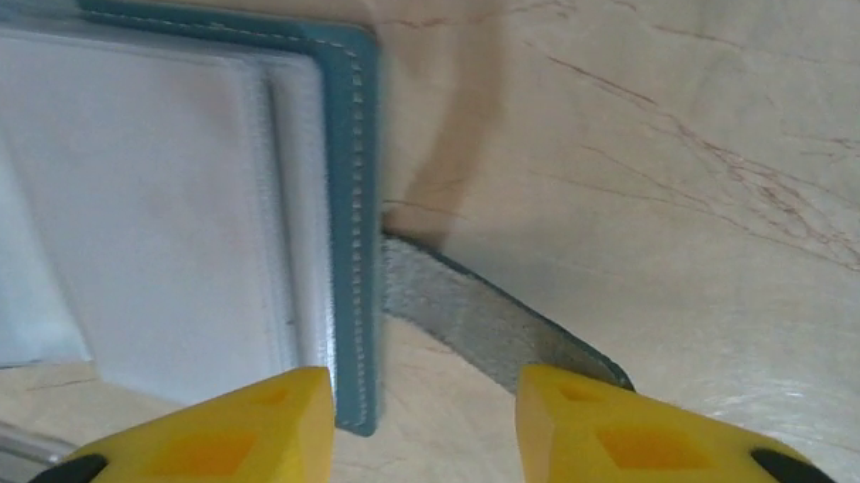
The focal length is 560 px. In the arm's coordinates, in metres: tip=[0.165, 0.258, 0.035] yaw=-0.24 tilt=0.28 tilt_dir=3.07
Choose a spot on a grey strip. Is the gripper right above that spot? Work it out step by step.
Grey strip: pixel (456, 306)
Spot straight below the gripper: (452, 308)
Offset right in the image ≈ 0.000 m
Offset up in the image ≈ 0.000 m
Image right, in the arm's axes = (cos(yaw), sin(yaw)) = (cos(-0.24), sin(-0.24)) = (0.971, -0.238)
Image up, in the arm's axes = (-sin(yaw), cos(yaw)) = (0.238, 0.971)
Move = offset right × image right + offset up × image up = 0.000 × (0.971, -0.238) + 0.000 × (0.238, 0.971) = (0.000, 0.000) m
Target = tip + move = (0.165, 0.258) + (0.000, 0.000) = (0.165, 0.258) m
Length of the move = √(0.000² + 0.000²) = 0.000 m
Lined up (within 0.02 m)? 0.000 < 0.02, so yes
